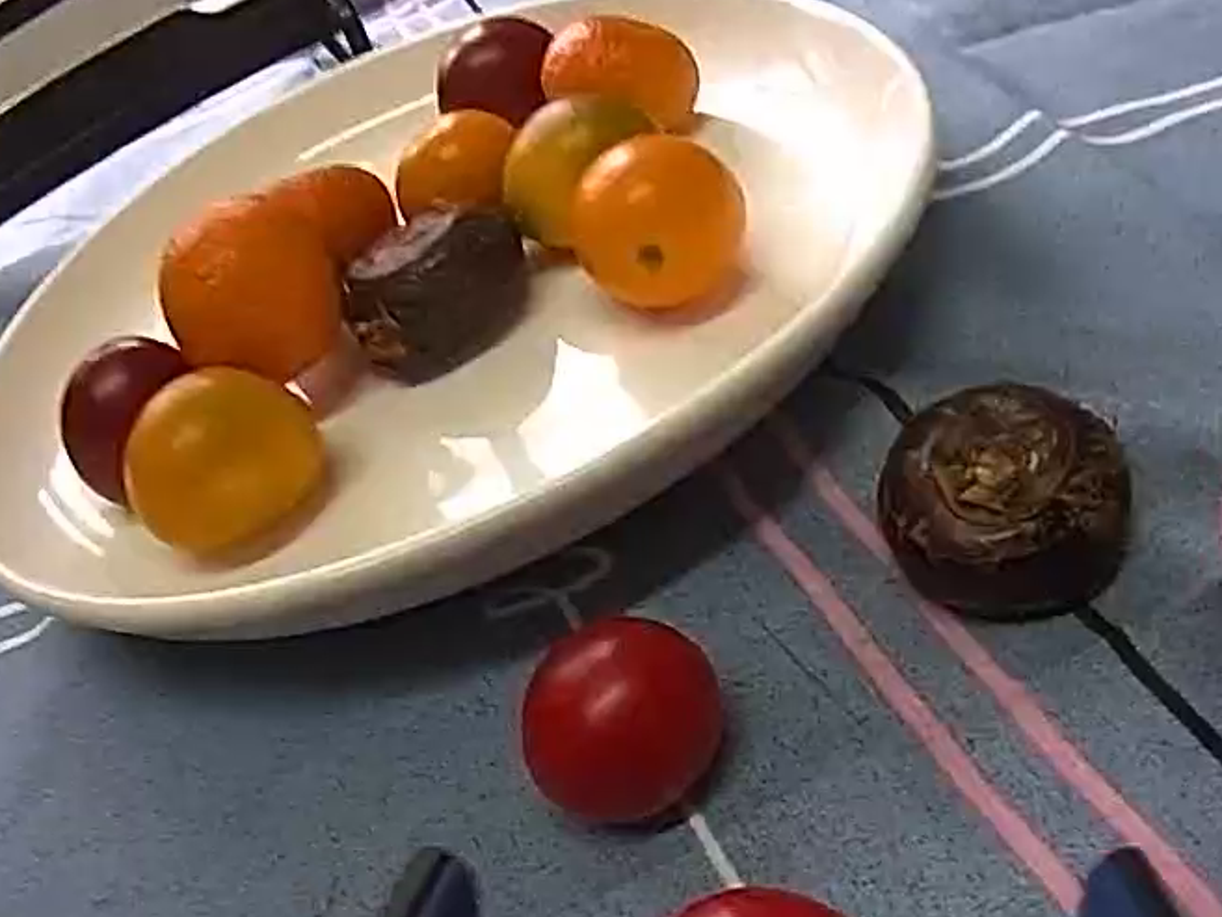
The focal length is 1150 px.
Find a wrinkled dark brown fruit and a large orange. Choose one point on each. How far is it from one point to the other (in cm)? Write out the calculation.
Wrinkled dark brown fruit: at (1001, 499), depth ≈ 17.7 cm
Large orange: at (248, 281), depth ≈ 22.3 cm
Difference across the image ≈ 15.8 cm
Depth difference = 22.3 - 17.7 = 4.6 cm
Straight-line distance = √(difference across the image² + depth difference²) = √(15.8² + 4.6²) = 16.5 cm
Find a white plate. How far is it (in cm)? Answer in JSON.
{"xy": [465, 475], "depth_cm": 22.6}
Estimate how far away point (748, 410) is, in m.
0.189
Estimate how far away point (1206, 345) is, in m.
0.218
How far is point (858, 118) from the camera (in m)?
0.259
